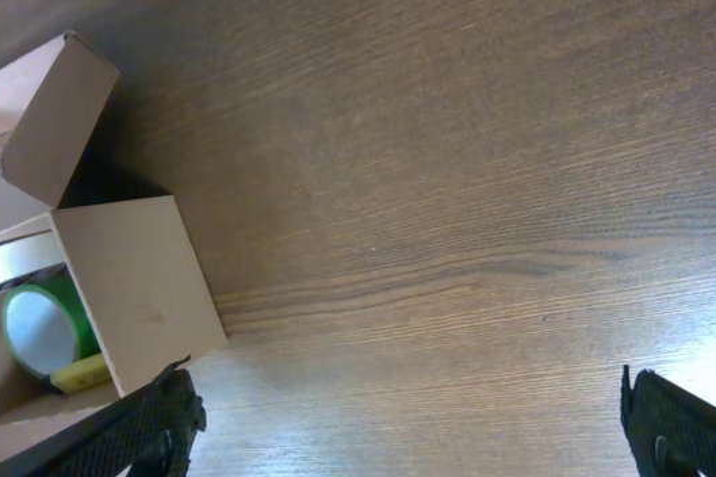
How far away from the viewer does the green tape roll at 46,325 sit in centimeters? Number only.
36.8
Estimate how much forward motion is left before the fingertips come level with the box at 122,245. (Unit: centimeters) Number only.
20.7
For alignment with the box at 122,245, would you move the gripper left or right?
left
Can you see if the green tape roll at 46,325 is left of the fingertips? Answer yes or no.
Yes
